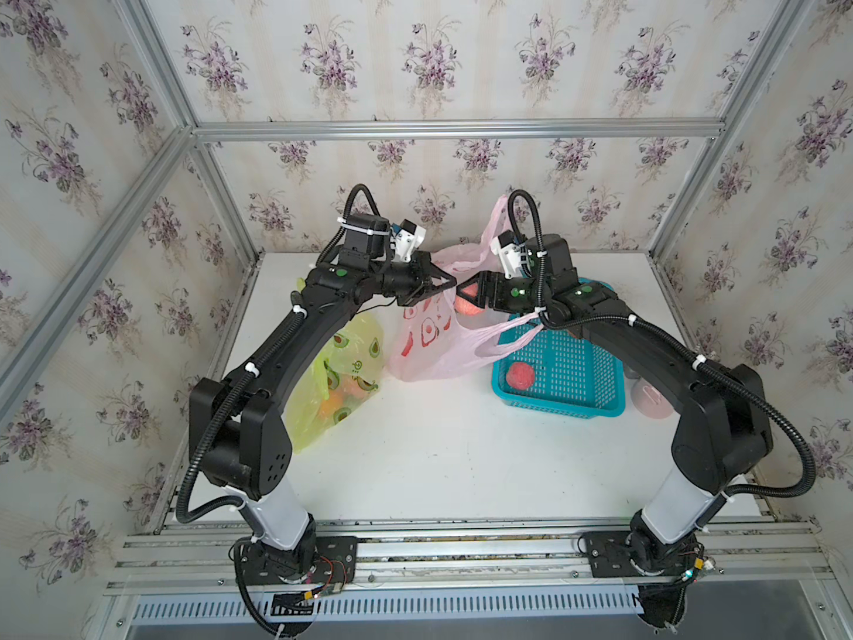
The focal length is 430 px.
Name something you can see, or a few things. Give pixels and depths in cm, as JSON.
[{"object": "aluminium base rail", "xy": [765, 582], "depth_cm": 73.5}]
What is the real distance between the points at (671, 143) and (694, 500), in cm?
81.7
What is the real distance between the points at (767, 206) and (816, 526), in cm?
61.1
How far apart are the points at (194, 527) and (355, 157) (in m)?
0.844
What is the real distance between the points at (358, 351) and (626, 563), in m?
0.603
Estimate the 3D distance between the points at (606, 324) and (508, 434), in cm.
41.1
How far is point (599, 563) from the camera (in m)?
0.735
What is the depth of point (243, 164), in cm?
104.0
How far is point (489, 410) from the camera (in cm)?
90.5
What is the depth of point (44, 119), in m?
0.621
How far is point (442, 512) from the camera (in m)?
0.799
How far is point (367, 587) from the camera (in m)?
0.719
